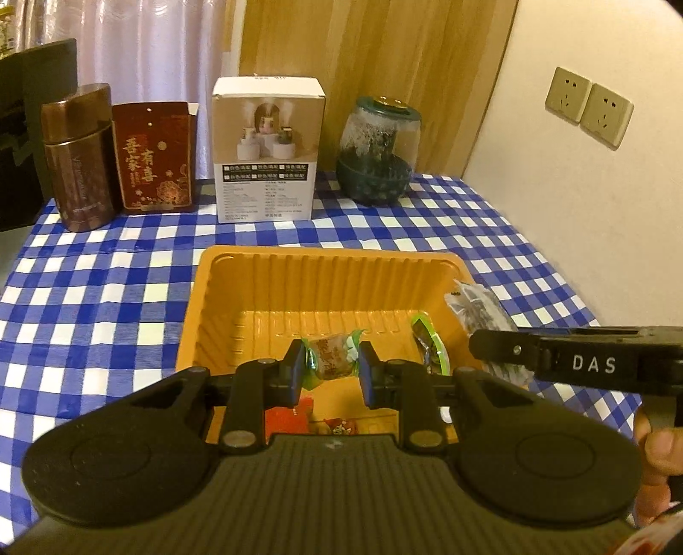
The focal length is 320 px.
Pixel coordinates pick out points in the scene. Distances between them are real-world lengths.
Work out how far the spot at (530, 59) is from the spot at (150, 406). Reply in plain English.
Straight-line distance, the spot at (530, 59) to the spot at (150, 406): 719 mm.
Work out how far the spot at (502, 210) is from the spot at (304, 116). Reply in plain English.
Straight-line distance, the spot at (502, 210) to the spot at (304, 116): 462 mm.
Work out how far the spot at (517, 220) is from the spot at (304, 115). Reply in plain English.
Straight-line distance, the spot at (517, 220) to the spot at (304, 115): 464 mm.
Given the spot at (304, 115) and the spot at (517, 220), return the one farther from the camera. Answer in a sentence.
Comparing the spot at (304, 115) with the spot at (517, 220), the object at greater depth is the spot at (517, 220).
Which is more close to camera, the spot at (150, 406) or the spot at (530, 59)? Answer in a sentence.
Of the two, the spot at (150, 406) and the spot at (530, 59), the one nearest the camera is the spot at (150, 406).
I want to know how far the spot at (304, 116) is from the camera. Answer in a sentence.
From the lens, the spot at (304, 116) is about 345 mm away.
Where along the depth axis is the spot at (68, 306), counting from the camera? Answer in a sentence.
The camera is separated from the spot at (68, 306) by 265 mm.
